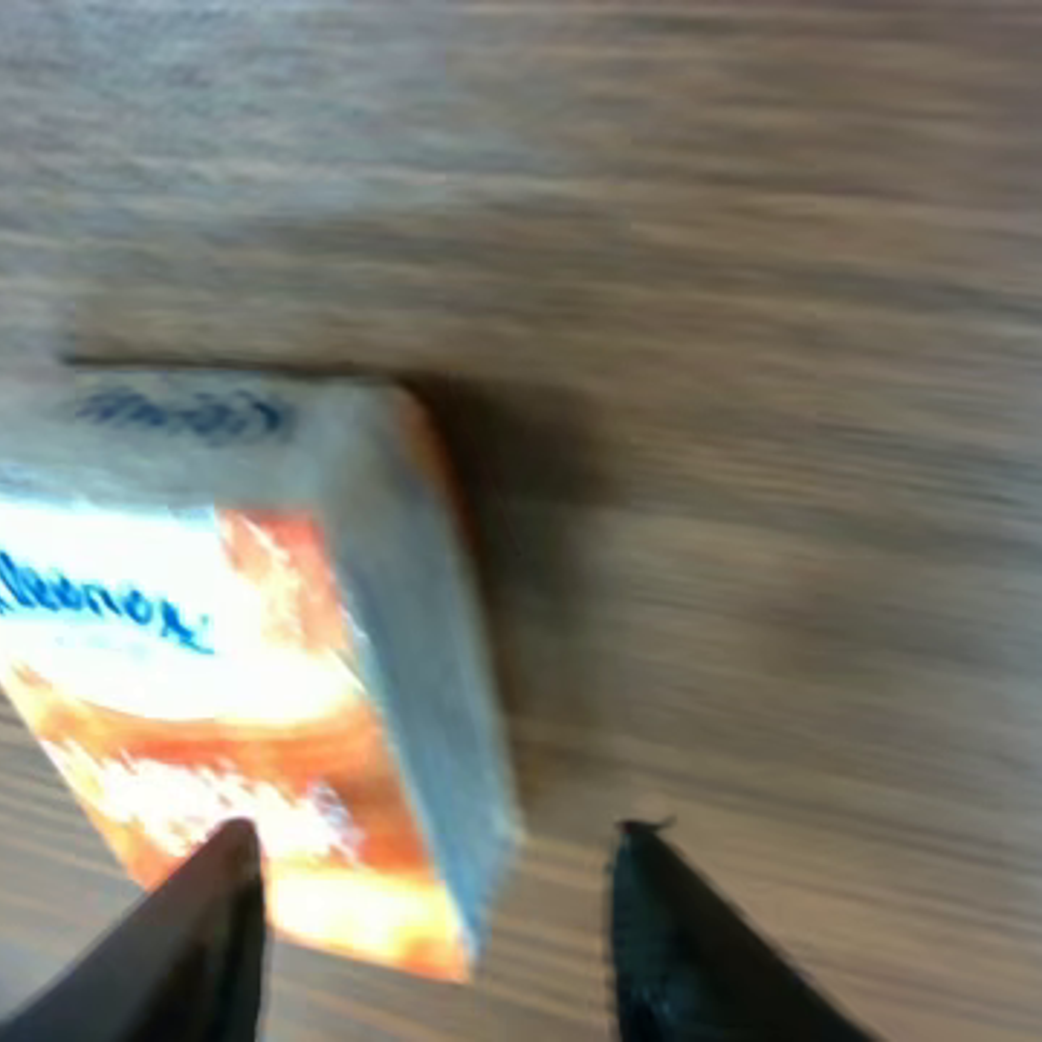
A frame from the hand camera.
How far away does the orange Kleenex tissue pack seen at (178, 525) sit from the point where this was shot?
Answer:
That's 0.080 m.
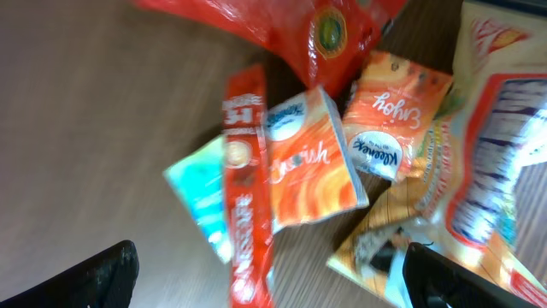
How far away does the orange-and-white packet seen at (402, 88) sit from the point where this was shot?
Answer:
That's 0.160 m.
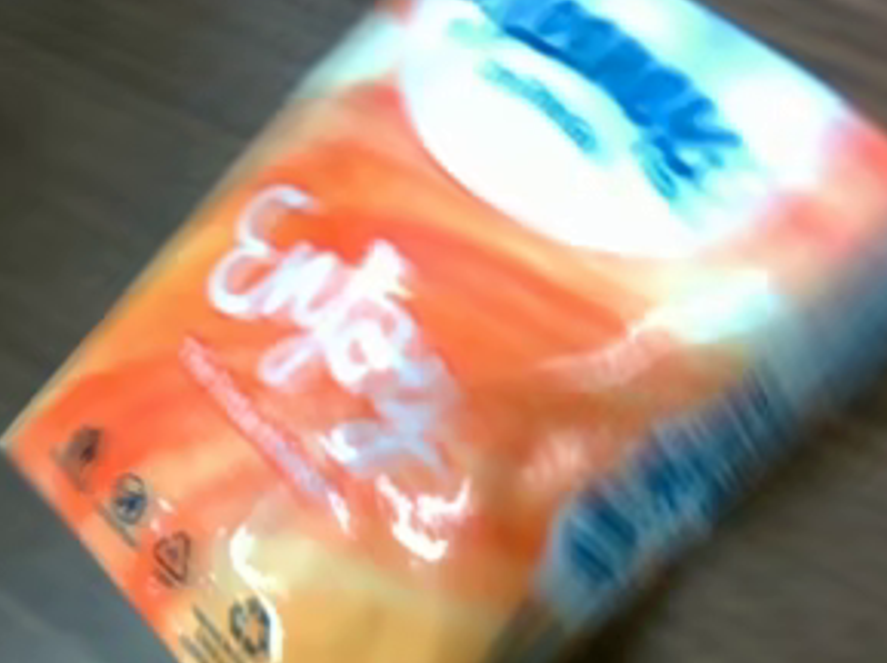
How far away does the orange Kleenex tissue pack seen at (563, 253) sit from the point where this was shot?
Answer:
That's 0.079 m.
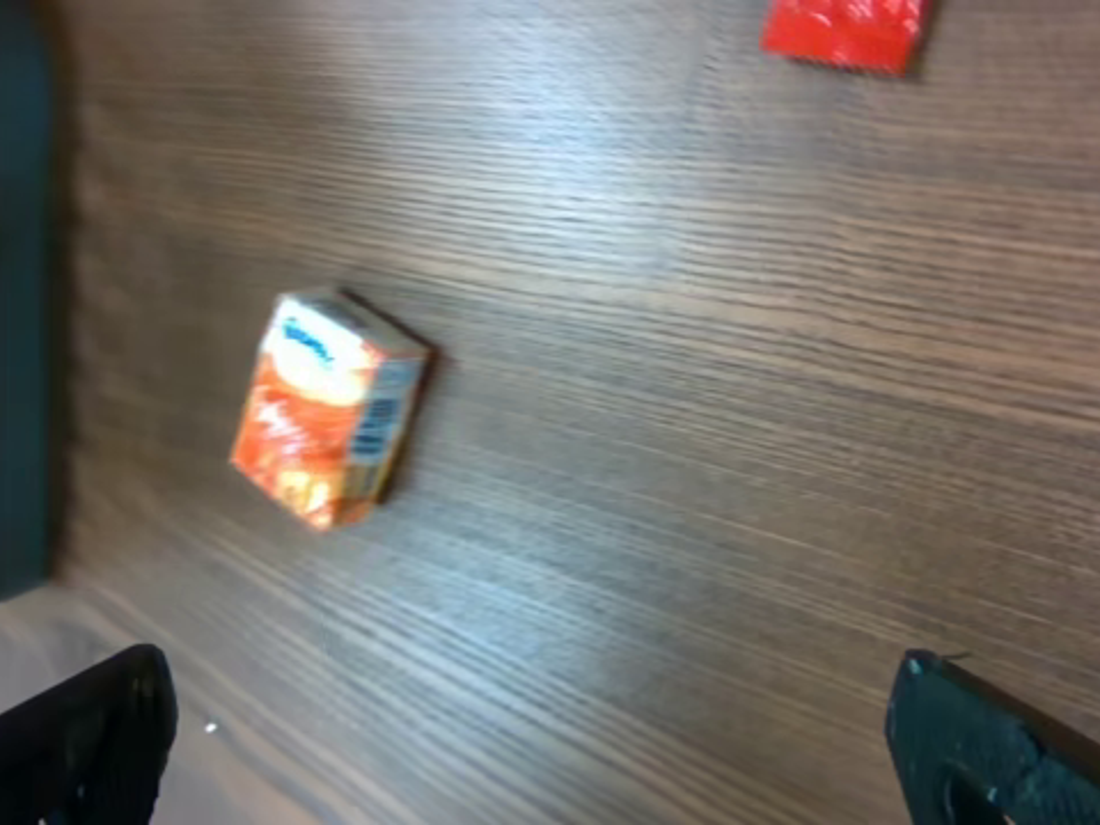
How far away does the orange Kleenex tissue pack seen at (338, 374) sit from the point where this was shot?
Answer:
That's 0.240 m.
